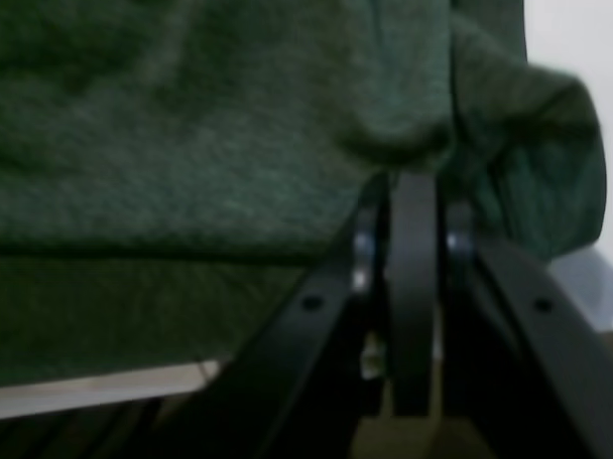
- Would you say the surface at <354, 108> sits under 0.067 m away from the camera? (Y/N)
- N.
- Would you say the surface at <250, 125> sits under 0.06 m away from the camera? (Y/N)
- N.
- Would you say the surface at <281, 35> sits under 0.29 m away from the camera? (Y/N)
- Y.
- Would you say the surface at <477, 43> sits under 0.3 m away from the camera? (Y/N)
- Y.
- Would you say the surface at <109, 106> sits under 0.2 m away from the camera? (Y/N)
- Y.
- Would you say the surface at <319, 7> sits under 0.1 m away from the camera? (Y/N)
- N.
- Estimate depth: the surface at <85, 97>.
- 0.169 m.
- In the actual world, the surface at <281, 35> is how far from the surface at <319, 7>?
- 0.012 m.
